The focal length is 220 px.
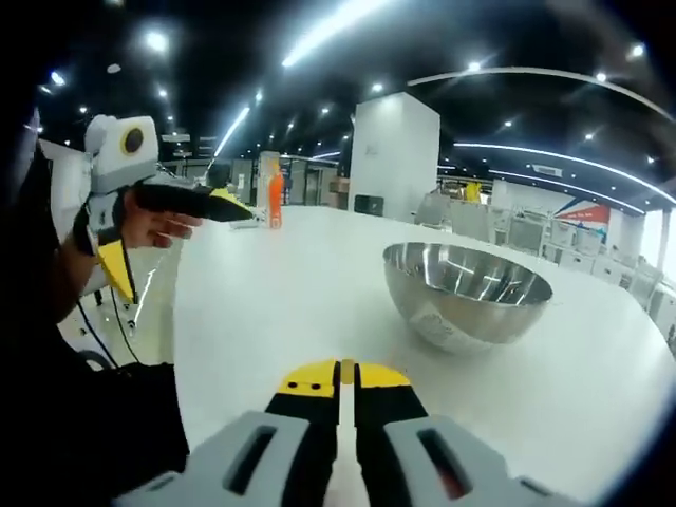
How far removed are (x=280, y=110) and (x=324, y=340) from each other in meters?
5.134

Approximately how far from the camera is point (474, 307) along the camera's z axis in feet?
0.462

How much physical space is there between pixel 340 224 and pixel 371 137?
108.90 inches

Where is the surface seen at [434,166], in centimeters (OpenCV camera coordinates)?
(150.3, -154.5, 344.2)

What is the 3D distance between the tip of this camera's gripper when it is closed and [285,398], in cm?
6.8

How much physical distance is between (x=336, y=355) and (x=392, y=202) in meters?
3.035

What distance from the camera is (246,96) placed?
3.183m

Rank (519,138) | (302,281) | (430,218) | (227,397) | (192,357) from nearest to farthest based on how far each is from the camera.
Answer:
(227,397)
(192,357)
(302,281)
(430,218)
(519,138)

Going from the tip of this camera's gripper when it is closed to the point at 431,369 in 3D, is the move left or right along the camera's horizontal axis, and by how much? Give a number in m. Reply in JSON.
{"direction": "right", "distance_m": 0.075}

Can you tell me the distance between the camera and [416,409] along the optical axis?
64 mm

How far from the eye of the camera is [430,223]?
95.06 inches

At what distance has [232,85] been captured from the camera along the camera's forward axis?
2676 mm

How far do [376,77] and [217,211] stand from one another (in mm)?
3665

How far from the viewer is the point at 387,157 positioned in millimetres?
3037

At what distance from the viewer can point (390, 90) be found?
9.242 feet

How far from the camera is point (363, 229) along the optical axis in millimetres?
990

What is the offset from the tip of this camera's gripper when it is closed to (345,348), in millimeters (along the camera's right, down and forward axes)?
(-14, 46, 101)

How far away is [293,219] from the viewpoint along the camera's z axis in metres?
1.146

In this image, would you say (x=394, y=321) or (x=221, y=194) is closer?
(x=221, y=194)

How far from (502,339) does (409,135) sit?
3435 mm

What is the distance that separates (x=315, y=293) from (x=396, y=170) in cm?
298.9

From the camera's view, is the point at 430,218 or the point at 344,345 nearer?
the point at 344,345

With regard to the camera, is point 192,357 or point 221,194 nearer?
point 192,357

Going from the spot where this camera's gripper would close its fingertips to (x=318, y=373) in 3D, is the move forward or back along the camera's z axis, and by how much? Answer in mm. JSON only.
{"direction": "back", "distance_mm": 37}

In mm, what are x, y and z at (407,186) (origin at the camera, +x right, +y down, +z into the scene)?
(868, -1011, 3080)

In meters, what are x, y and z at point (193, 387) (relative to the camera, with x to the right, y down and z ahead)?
(-0.135, 0.115, 0.134)

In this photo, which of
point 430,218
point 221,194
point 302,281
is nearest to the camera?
point 221,194
